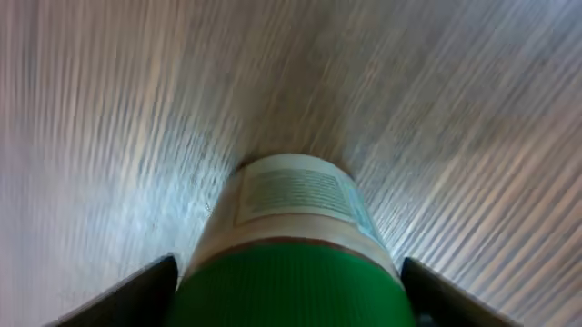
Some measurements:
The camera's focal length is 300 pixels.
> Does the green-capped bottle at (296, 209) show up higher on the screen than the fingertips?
yes
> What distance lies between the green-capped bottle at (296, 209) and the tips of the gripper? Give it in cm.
2.4 centimetres
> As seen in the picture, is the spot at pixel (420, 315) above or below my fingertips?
below
